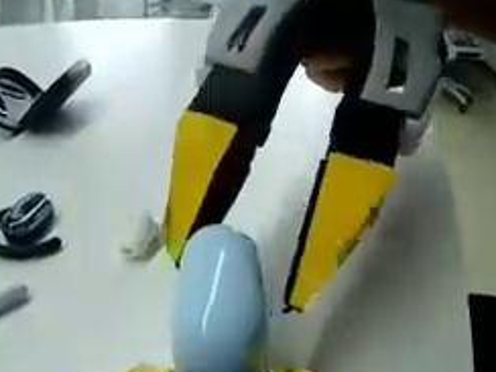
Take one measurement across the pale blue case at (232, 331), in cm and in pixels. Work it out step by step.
Actual span ≈ 2.1 cm
Edges: (173, 331), (267, 331)
Span in pixels = 267 − 173 = 94 px
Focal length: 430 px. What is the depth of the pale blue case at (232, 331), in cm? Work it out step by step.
Distance = focal length × actual span ÷ span in pixels = 430 × 2.1 ÷ 94 = 9.6 cm
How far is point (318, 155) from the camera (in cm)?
26.6
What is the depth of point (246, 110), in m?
0.14
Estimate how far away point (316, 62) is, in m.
0.20
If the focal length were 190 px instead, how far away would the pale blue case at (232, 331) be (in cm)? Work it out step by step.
Distance = focal length × actual span ÷ span in pixels = 190 × 2.1 ÷ 94 = 4.2 cm
